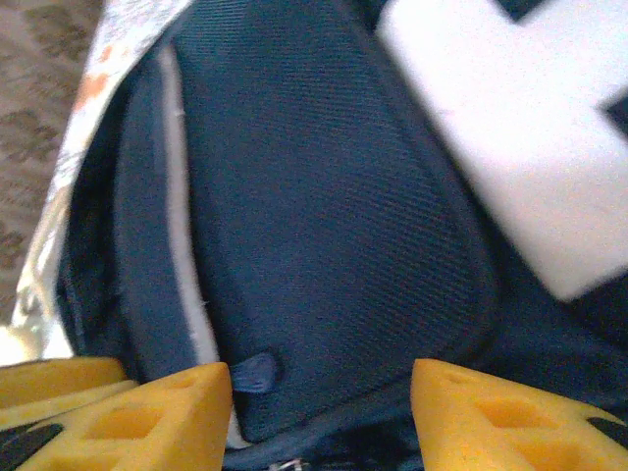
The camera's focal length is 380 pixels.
Question: From where this photo was taken, how far away is the spot at pixel [444, 319]?
(a) 10.0 cm
(b) 4.9 cm
Answer: (a) 10.0 cm

Question: From where this photo was taken, how far away is the spot at pixel [497, 78]?
(a) 47.2 cm
(b) 10.1 cm
(c) 21.8 cm
(d) 4.7 cm
Answer: (b) 10.1 cm

Question: From where this photo was taken, how far away is the spot at pixel [26, 424]?
(a) 26.7 cm
(b) 13.9 cm
(c) 51.0 cm
(d) 7.3 cm
Answer: (b) 13.9 cm

Question: From where this photo was taken, how far away is the spot at pixel [315, 338]?
(a) 4.4 cm
(b) 12.1 cm
(c) 7.3 cm
(d) 20.0 cm
Answer: (b) 12.1 cm

Question: From where this photo was taken, how far away is the spot at pixel [97, 76]?
(a) 11.2 cm
(b) 21.9 cm
(c) 42.6 cm
(d) 82.9 cm
Answer: (c) 42.6 cm

Question: From where this photo was taken, how far away is the spot at pixel [469, 308]?
(a) 6.8 cm
(b) 13.7 cm
(c) 9.7 cm
(d) 19.4 cm
Answer: (c) 9.7 cm

